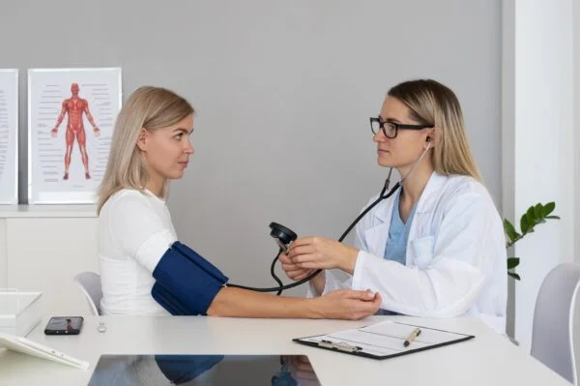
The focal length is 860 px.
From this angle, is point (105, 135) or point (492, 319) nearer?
point (492, 319)

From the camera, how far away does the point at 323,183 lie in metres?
4.41

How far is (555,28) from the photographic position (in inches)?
167

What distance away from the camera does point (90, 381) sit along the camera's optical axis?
169 cm

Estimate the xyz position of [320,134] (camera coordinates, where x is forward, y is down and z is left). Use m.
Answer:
(4.40, -0.30, -0.16)

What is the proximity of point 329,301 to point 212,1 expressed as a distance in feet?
8.23

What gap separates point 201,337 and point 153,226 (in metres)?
0.46

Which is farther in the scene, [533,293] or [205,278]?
[533,293]

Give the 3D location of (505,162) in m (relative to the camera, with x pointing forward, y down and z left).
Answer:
(4.36, -0.16, -1.10)

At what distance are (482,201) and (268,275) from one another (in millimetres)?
1951

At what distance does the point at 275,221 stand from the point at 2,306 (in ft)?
7.51

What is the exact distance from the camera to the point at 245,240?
441cm

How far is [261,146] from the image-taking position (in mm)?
4402

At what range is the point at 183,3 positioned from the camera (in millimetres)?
4395

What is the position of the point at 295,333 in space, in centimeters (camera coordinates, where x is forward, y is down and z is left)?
(212, 35, -1)

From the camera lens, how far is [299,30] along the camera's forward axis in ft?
14.5

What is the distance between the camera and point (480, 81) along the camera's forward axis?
14.6 ft

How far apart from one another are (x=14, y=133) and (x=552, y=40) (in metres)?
2.73

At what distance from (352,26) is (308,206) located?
0.95 m

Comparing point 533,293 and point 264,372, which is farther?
point 533,293

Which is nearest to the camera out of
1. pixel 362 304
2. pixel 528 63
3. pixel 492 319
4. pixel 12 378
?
pixel 12 378

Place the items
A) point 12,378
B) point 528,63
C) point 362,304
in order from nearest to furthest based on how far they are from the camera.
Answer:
point 12,378, point 362,304, point 528,63

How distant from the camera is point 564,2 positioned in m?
4.25
